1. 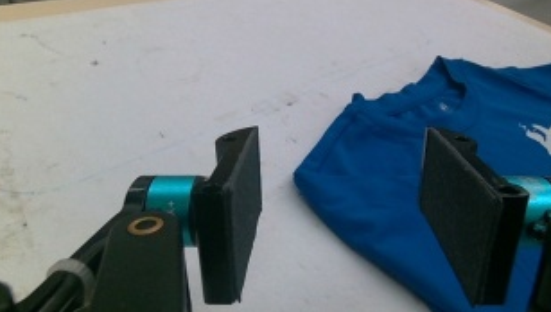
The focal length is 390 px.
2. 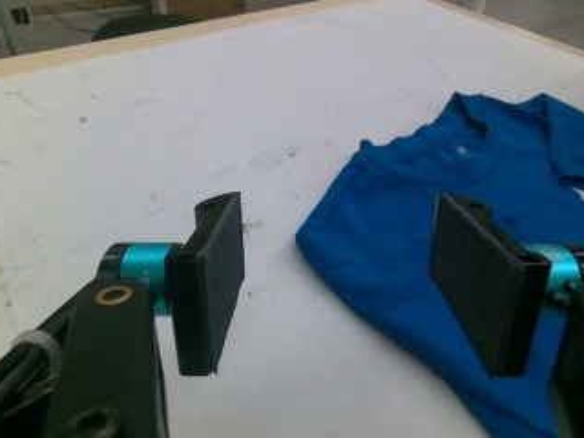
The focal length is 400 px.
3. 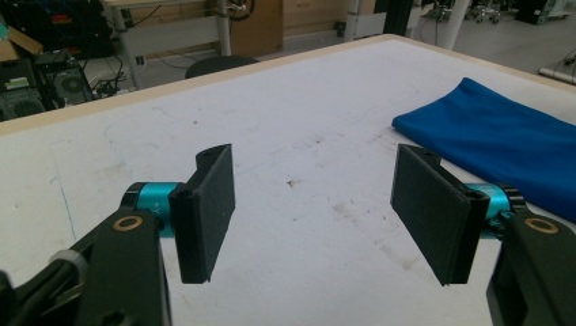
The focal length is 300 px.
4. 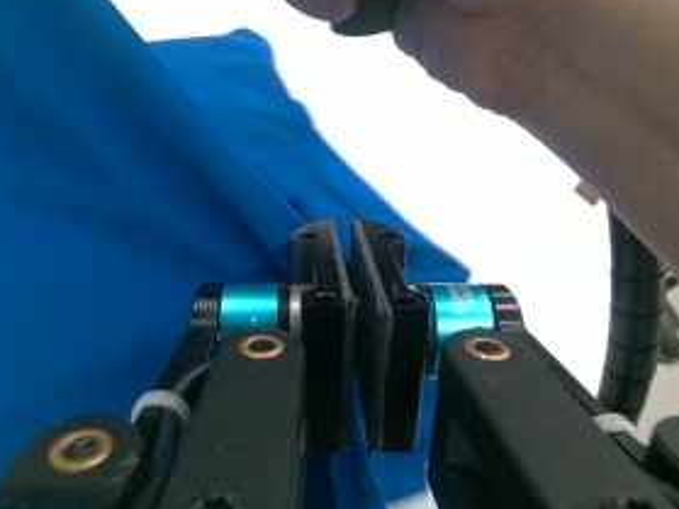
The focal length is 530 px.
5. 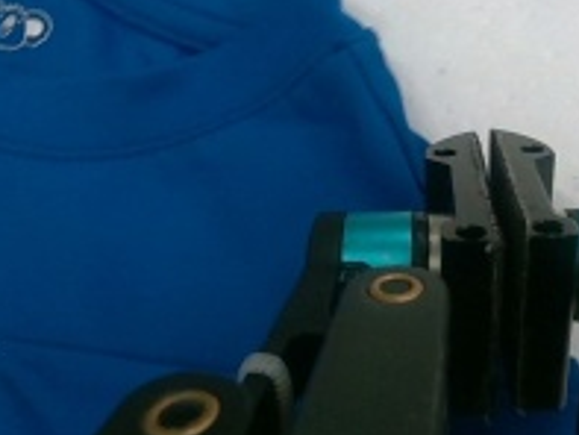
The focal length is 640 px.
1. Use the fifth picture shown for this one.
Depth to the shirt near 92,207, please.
12.5 cm
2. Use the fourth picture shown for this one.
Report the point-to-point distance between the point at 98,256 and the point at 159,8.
19.6 cm
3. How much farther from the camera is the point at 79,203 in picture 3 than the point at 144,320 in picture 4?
9.0 cm
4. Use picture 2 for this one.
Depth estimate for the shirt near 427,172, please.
26.1 cm
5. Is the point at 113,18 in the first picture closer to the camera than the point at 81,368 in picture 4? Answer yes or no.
no
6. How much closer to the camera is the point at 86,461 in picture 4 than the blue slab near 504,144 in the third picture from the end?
27.5 cm
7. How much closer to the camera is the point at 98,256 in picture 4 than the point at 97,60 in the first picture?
14.7 cm
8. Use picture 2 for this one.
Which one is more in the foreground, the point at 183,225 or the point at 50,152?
the point at 183,225
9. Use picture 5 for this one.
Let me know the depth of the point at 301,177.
11.9 cm
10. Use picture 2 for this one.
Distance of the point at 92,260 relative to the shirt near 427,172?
20.6 cm
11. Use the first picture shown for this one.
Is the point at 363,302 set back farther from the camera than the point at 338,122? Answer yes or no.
no
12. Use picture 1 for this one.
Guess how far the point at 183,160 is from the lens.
23.7 cm
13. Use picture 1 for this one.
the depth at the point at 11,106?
25.7 cm
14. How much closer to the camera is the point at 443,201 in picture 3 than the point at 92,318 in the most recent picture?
3.6 cm
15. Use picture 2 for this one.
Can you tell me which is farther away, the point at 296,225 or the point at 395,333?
the point at 296,225
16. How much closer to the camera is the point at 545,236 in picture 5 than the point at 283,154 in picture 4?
17.2 cm
